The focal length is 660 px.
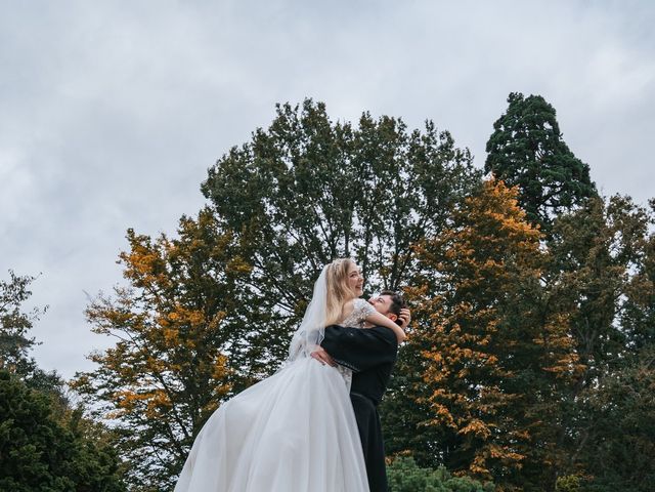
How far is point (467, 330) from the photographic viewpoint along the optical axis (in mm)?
21734

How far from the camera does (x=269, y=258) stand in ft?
74.5

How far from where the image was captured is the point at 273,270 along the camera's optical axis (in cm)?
2208

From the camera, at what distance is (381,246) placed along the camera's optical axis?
23500 mm

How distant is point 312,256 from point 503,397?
7.75m

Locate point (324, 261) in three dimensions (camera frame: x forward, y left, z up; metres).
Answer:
(22.94, 0.09, -0.55)

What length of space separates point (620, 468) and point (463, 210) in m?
9.53

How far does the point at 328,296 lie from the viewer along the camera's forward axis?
4.49 meters

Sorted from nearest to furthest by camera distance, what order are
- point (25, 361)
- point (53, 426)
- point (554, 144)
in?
point (53, 426), point (554, 144), point (25, 361)

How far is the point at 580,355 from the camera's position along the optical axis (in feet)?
70.5

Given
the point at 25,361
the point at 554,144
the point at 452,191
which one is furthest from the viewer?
the point at 25,361

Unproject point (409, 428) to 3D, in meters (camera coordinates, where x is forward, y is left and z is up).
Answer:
(21.50, -2.67, -5.93)

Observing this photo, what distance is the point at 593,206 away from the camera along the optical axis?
2239 centimetres

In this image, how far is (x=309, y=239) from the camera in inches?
905

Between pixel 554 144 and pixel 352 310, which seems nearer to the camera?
pixel 352 310

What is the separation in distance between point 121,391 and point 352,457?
686 inches

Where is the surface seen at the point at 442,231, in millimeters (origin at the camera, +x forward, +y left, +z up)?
(23297, -4049, 522)

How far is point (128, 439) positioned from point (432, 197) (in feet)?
41.1

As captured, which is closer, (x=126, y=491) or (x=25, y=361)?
(x=126, y=491)

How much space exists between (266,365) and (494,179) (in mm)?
10691

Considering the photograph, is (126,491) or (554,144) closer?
(126,491)

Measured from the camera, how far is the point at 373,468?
4117 mm

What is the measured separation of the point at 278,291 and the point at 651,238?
40.6 feet
